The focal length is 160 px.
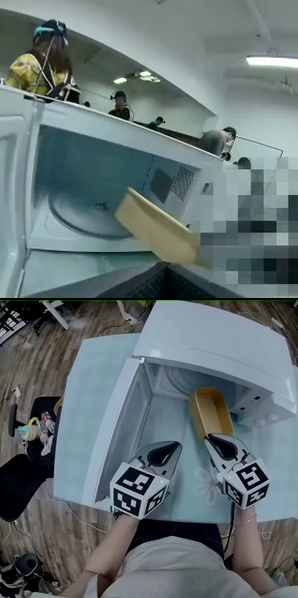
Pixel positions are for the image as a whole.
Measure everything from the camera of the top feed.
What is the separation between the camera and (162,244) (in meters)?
0.165

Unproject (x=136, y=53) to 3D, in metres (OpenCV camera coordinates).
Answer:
(-0.238, -1.683, 2.794)

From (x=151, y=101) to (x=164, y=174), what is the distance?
19.147 ft

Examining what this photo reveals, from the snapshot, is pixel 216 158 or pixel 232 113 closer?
pixel 216 158

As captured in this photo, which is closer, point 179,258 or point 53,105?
point 179,258

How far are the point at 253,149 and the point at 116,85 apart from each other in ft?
15.681

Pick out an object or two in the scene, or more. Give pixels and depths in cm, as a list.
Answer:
- turntable [75,218]: 30.8 cm
- container [154,228]: 17.7 cm

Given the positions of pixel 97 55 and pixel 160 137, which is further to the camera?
pixel 97 55

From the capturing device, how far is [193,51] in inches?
130.69

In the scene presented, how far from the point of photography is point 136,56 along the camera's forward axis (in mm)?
2803

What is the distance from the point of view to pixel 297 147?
99.69 inches

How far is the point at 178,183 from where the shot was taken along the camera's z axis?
1.207 feet

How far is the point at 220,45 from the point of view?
10.601 feet

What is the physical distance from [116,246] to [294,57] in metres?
3.040

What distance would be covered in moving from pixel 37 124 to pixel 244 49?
3838mm

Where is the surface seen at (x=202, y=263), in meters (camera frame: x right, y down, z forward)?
(0.053, 0.116, 0.133)

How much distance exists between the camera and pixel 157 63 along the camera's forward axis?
302.4 cm

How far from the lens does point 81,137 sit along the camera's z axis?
47.2 cm
